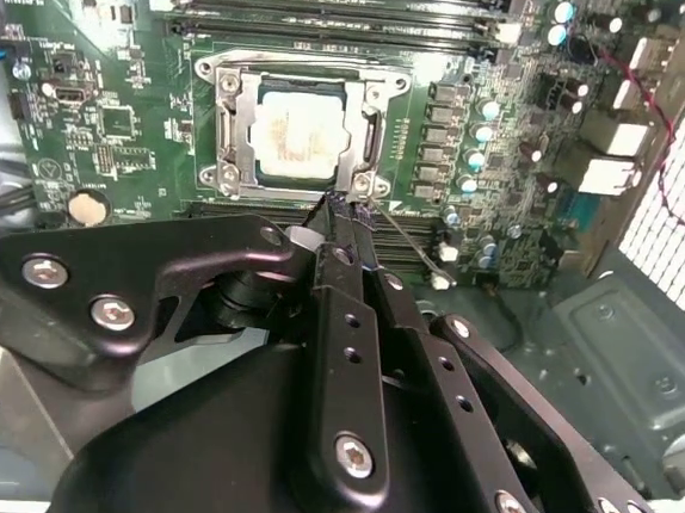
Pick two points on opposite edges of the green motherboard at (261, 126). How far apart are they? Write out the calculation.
True size: about 30.1 cm
Edge pixels: (19, 126), (646, 126)
Size in the image = 646 - 19 = 627 px
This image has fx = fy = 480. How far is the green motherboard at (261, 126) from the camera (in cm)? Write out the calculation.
Depth = focal length * true size / size in the image = 480 * 30.1 / 627 = 23.0 cm
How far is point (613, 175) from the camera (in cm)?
22.4
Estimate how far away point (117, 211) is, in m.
0.27
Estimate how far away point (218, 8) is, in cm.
20.8
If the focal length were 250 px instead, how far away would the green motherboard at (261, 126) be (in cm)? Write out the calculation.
Depth = focal length * true size / size in the image = 250 * 30.1 / 627 = 12.0 cm
